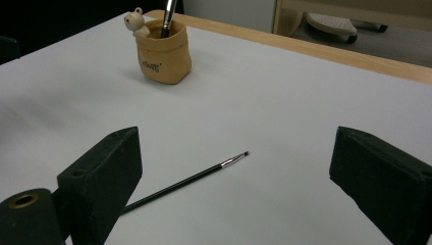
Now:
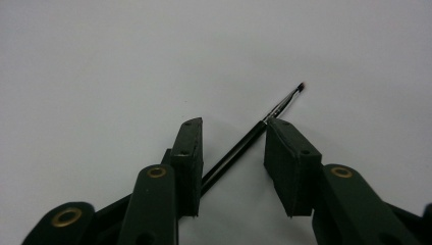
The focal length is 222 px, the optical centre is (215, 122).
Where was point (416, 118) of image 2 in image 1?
[315, 184]
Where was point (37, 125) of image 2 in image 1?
hidden
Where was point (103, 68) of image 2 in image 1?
[154, 148]
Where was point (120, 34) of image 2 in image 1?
[164, 129]
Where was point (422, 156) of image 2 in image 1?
[315, 203]
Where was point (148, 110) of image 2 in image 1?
[176, 171]
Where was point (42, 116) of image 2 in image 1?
hidden
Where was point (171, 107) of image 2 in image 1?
[188, 170]
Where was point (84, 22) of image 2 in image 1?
[145, 121]
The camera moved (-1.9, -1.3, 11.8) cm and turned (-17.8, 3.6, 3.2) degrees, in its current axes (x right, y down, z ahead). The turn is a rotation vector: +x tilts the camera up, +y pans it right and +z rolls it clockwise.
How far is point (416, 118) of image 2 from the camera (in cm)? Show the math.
In image 1: (315, 184)
Lens distortion: small
Without the rotation = (315, 184) rotated by (17.8, -3.6, -3.2) degrees = (297, 108)
Disparity in x = 297 - 416 = -119 px
Pixels from centre = 297 - 215 = 82 px
Depth = (focal length · move right - pixels from centre · move ahead) / disparity = (222 · (-1.9) - 82 · 11.8) / (-119) = (-421.8 - 967.6) / (-119) = -1389.4 / (-119) = 11.7 cm
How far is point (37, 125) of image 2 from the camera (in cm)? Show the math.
In image 1: hidden, so can't triangulate
Depth ≈ 12.3 cm
